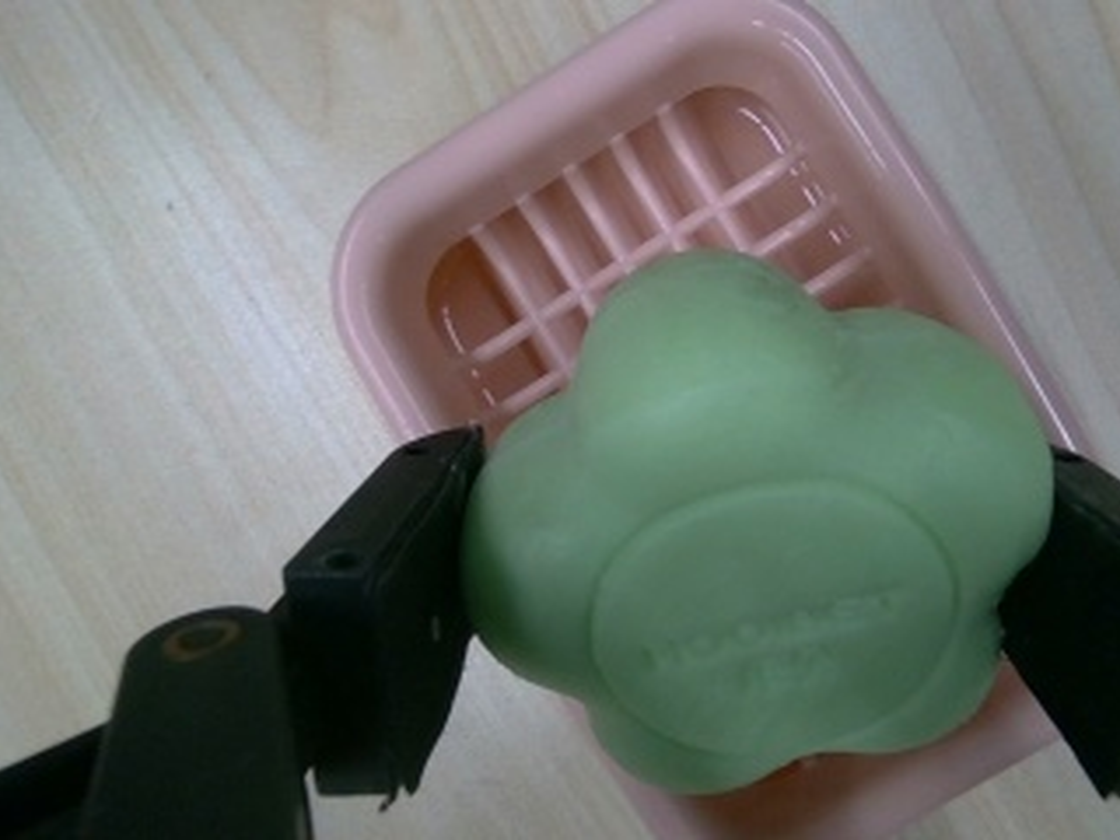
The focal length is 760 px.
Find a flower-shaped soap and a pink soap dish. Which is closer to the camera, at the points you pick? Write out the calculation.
Flower-shaped soap: pixel (761, 512), depth ~ 7.0 cm
Pink soap dish: pixel (701, 138), depth ~ 11.9 cm
Compare the depths: 7.0 < 11.9
Closer to the camera: flower-shaped soap
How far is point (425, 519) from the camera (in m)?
0.075
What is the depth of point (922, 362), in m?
0.075
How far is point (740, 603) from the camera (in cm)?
7.3
